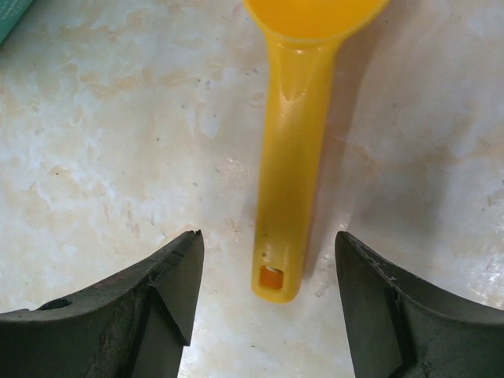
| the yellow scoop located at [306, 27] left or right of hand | Right. |
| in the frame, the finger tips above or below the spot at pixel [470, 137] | Below. |
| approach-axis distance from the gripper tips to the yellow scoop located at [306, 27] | 3.4 centimetres. |
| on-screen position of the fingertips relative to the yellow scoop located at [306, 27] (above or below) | Below. |
